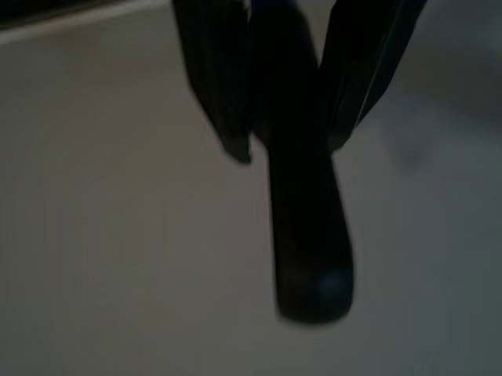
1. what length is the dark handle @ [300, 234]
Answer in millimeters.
36 millimeters.
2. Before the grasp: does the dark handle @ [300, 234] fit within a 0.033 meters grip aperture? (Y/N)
Y.
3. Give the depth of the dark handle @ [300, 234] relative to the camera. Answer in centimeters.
5.9 centimeters.
